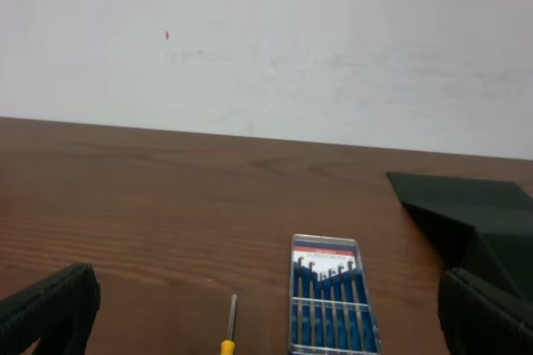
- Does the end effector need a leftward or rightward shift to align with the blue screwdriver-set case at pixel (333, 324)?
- The answer is right.
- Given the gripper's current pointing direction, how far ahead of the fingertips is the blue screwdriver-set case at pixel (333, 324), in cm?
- Around 12.4 centimetres to go.
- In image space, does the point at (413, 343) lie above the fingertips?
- No.
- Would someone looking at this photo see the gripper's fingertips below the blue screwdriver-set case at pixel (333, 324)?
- No.
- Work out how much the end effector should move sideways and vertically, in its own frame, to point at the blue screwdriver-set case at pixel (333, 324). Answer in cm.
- The gripper should go 5.2 centimetres to the right and 16.9 centimetres down.
